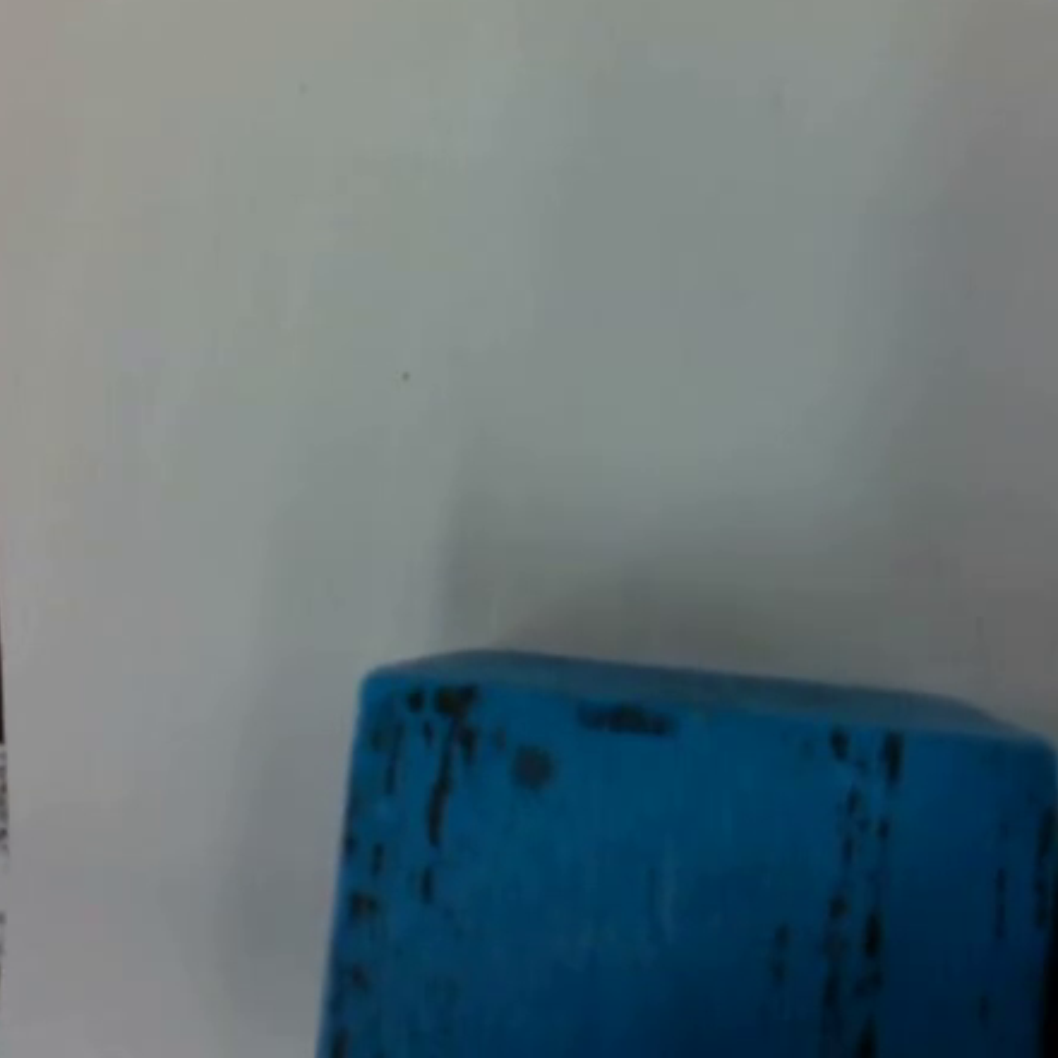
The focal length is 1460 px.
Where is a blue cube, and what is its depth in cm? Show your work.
Position in the image: (605, 860)
Opposite edges: (344, 855), (1056, 855)
Apparent span = 1056 - 344 = 712 px
True span ~ 5.2 cm
Depth = focal length * true span / apparent span = 1460 * 5.2 / 712 = 10.7 cm
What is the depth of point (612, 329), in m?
0.164
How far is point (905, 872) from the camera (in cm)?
10.5
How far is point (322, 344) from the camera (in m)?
0.168
